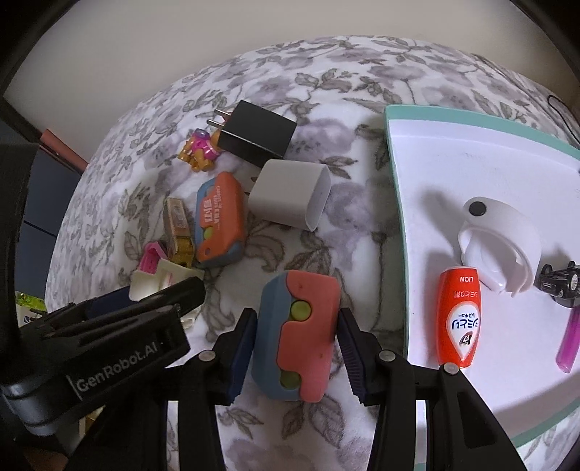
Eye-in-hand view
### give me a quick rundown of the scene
A black gripper reaches over a grey and white leaf-patterned cloth with several small items scattered on it, including a black block, a whitish block and two rounded blue-and-orange items. On the right is a white container with a green rim, holding a red item with a white label, a white rounded piece, a small black part and something purple.

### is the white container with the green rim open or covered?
Open, no cover on it

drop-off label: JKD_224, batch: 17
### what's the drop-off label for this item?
The drop-off label is JKD_224.

### Teleop here, how wide is the blue-and-orange case at pixel (297,333) so I can set the jaws? A rough figure will do. Don't use digits.
four centimetres

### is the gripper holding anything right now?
No, the gripper's jaws are open and nothing is clearly gripped, though a rounded two-tone item lies just beyond them.

